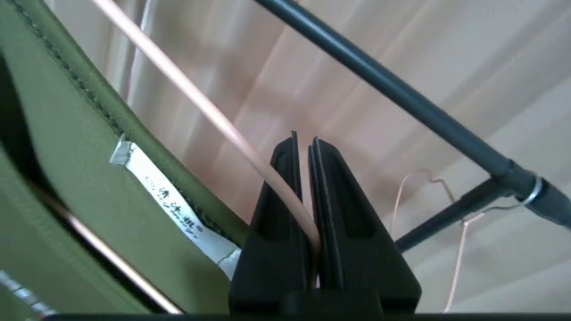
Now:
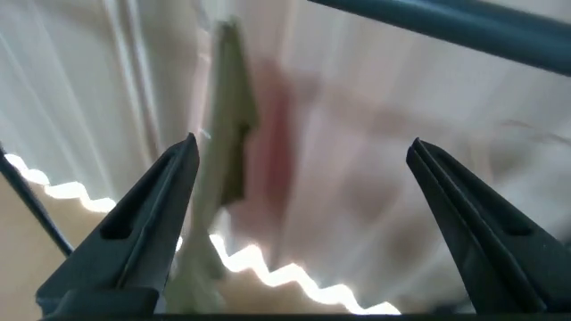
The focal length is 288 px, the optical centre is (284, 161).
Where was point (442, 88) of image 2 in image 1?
[373, 120]
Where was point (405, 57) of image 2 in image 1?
[354, 90]
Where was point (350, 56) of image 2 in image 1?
[316, 77]
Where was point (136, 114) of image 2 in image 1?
[117, 67]
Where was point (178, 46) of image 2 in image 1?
[184, 23]
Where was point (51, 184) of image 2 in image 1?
out of view
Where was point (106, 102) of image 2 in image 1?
[91, 47]
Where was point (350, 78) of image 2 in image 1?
[312, 93]
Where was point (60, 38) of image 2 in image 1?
out of view
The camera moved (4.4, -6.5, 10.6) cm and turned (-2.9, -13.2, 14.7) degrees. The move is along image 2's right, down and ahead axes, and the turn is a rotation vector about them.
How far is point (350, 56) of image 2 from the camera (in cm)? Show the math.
Same point in image 1: (316, 77)
Lens distortion: small
Corrected for the turn = (316, 77) rotated by (2.9, 13.2, -14.7) degrees = (360, 42)
Parallax in y = 42 - 56 = -14 px
Pixels from centre = 42 - 161 = -119 px
Depth = (focal length × move down - pixels from centre × move ahead) / parallax = (288 × (-6.5) - (-119) × 10.6) / (-14) = (-1872 - (-1261.4)) / (-14) = -610.6 / (-14) = 43.6 cm
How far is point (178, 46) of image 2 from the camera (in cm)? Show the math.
Same point in image 1: (184, 23)
Lens distortion: small
Corrected for the turn = (184, 23) rotated by (2.9, 13.2, -14.7) degrees = (220, 35)
Parallax in x = 220 - 178 = 42 px
Pixels from centre = 220 - 284 = -64 px
Depth = (focal length × move right - pixels from centre × move ahead) / parallax = (288 × 4.4 - (-64) × 10.6) / 42 = (1267.2 - (-678.4)) / 42 = 1945.6 / 42 = 46.3 cm
